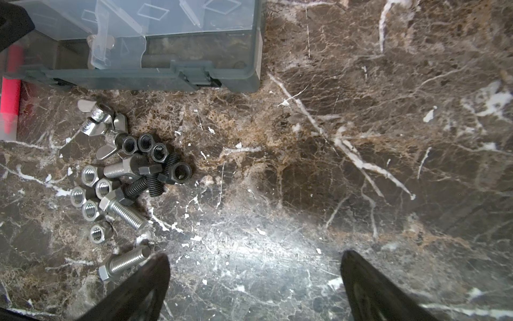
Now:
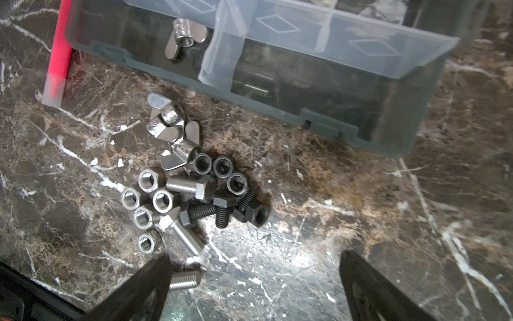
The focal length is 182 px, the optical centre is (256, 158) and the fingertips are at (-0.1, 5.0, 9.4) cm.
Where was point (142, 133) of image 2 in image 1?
[83, 140]
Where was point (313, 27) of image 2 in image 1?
[175, 3]
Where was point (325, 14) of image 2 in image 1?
out of view
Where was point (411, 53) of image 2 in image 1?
out of view
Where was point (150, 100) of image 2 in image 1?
[79, 105]
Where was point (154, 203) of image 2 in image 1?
[97, 194]
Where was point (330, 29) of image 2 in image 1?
[186, 1]
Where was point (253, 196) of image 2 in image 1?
[176, 159]
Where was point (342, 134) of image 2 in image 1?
[209, 74]
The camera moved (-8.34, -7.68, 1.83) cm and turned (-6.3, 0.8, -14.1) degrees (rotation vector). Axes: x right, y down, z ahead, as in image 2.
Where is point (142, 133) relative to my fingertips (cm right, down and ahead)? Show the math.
Same point in image 1: (83, 140)
Lens distortion: small
Corrected for the turn = (83, 140) rotated by (6.3, -0.8, 14.1) degrees = (85, 75)
Parallax in y = 75 - 133 = -58 px
Pixels from centre = 75 - 158 = -83 px
Depth = (focal length * move down - pixels from centre * move ahead) / parallax = (182 * (-7.68) - (-83) * 1.83) / (-58) = (-1397.76 - (-151.89)) / (-58) = -1245.87 / (-58) = 21.5 cm
Right of the camera ~ -13.6 cm
Down from the camera ~ -2.8 cm
Offset = (right, down, depth) - fingertips = (-13.6, -2.8, 21.5) - (-0.1, 5.0, 9.4) = (-13.5, -7.8, 12.1) cm
Is that point where the fingertips would close? no
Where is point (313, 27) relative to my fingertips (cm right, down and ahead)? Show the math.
Same point in image 1: (175, 3)
Lens distortion: small
Corrected for the turn = (175, 3) rotated by (6.3, -0.8, 14.1) degrees = (210, -54)
Parallax in x = 210 - 313 = -103 px
Pixels from centre = 210 - 256 = -46 px
Depth = (focal length * move right - pixels from centre * move ahead) / parallax = (182 * (-8.34) - (-46) * 1.83) / (-103) = (-1517.88 - (-84.18)) / (-103) = -1433.7 / (-103) = 13.9 cm
Right of the camera ~ 4.4 cm
Down from the camera ~ -9.4 cm
Offset = (right, down, depth) - fingertips = (4.4, -9.4, 13.9) - (-0.1, 5.0, 9.4) = (4.5, -14.4, 4.5) cm
Is that point where the fingertips would close? no
